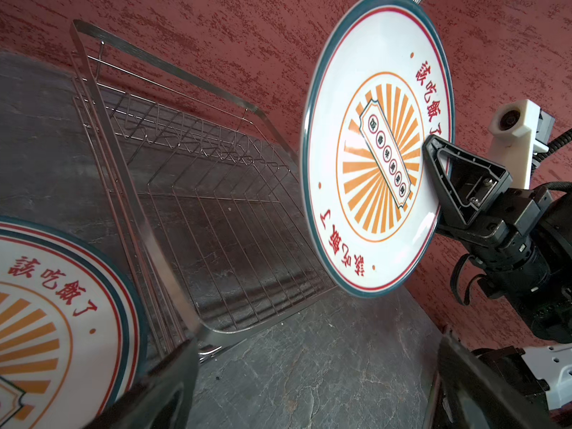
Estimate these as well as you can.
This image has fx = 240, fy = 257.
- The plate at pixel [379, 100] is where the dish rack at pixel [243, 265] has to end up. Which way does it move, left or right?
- right
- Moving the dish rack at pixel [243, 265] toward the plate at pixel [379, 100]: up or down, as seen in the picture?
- up
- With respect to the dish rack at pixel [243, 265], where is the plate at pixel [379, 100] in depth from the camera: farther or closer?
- closer
